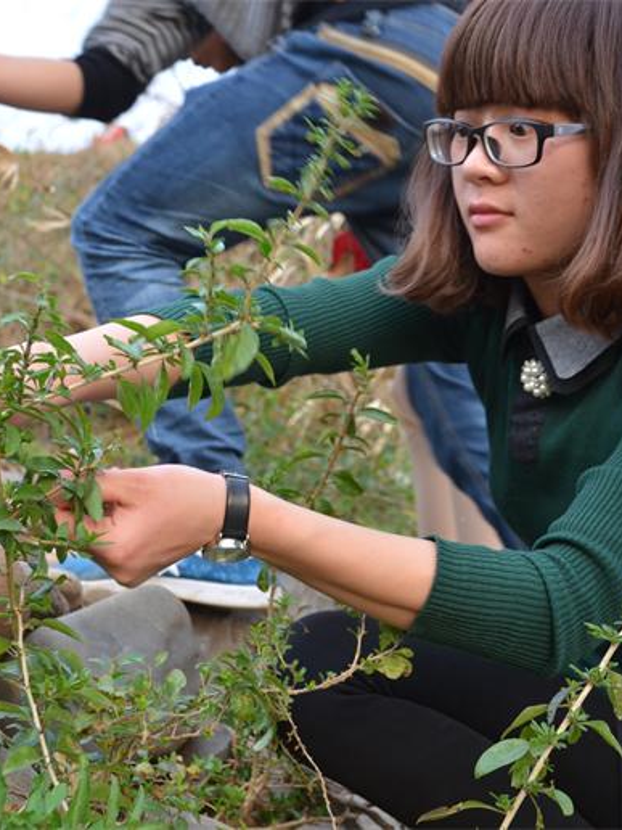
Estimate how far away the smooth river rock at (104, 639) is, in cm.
258.2
